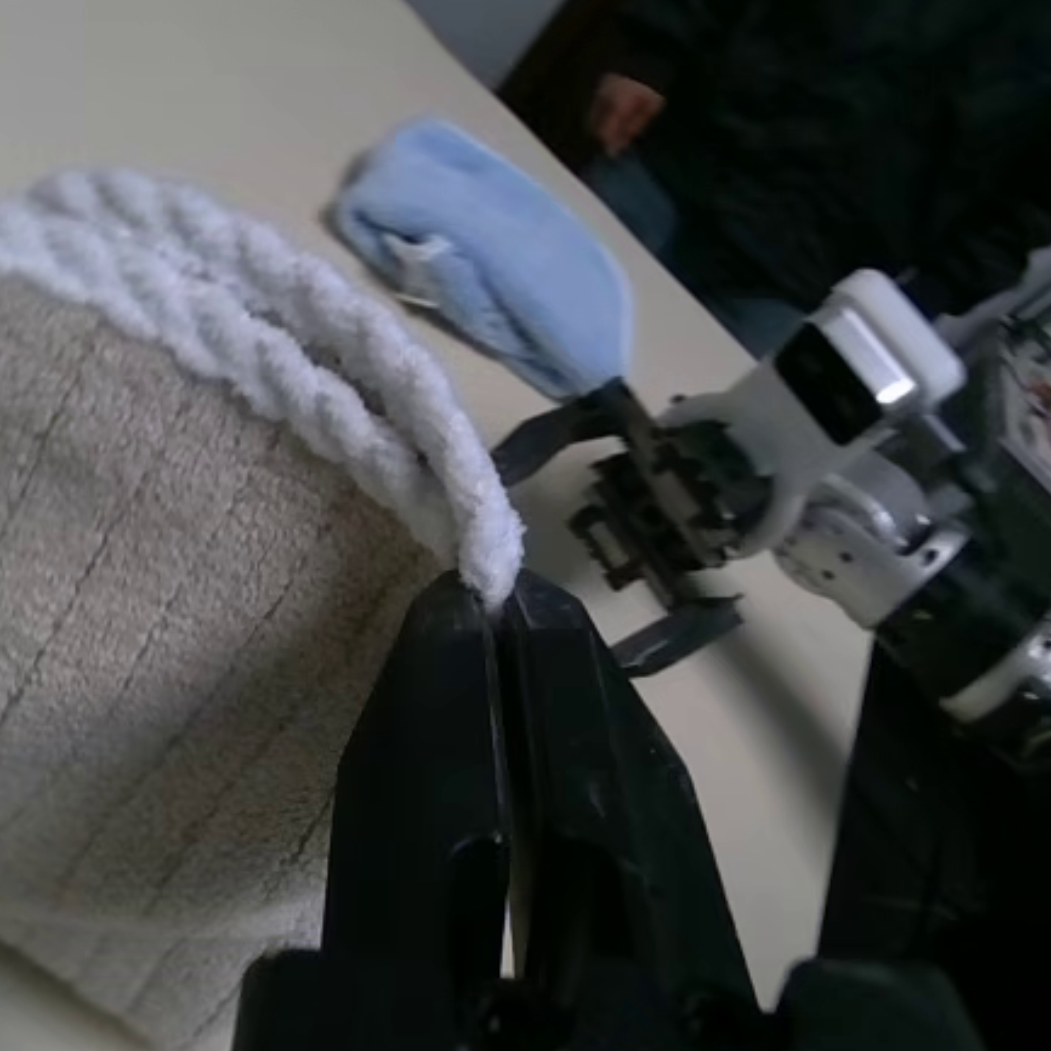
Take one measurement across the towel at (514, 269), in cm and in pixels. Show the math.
Real size ≈ 17.9 cm
Edges: (362, 163), (626, 348)
Size in the image = √((626 − 362)² + (348 − 163)²) = 322 px
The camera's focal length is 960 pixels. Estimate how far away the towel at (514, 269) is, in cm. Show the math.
Distance from the camera = focal length × real size / size in the image = 960 × 17.9 / 322 = 53.4 cm
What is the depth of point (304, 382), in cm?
11.7
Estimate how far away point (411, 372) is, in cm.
11.7
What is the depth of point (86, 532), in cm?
12.7
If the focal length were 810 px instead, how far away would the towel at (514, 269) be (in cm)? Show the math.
Distance from the camera = focal length × real size / size in the image = 810 × 17.9 / 322 = 45.0 cm
